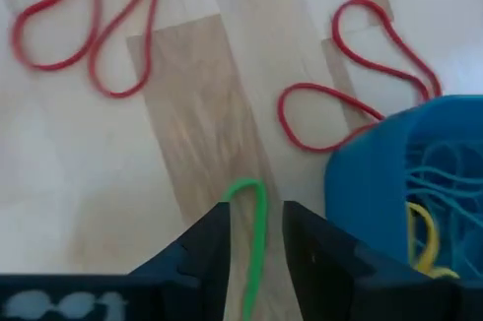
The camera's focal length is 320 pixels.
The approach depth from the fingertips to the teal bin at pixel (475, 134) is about 4.7 cm.
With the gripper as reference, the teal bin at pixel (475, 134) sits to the right.
